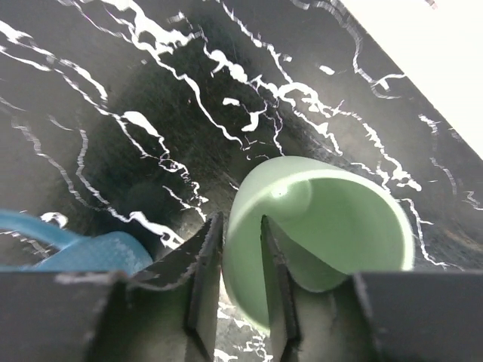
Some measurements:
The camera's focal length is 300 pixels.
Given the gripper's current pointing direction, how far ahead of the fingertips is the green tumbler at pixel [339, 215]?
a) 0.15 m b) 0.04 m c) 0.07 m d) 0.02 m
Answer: d
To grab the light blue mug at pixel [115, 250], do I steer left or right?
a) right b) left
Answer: b
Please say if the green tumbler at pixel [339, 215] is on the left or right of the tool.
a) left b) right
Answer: b
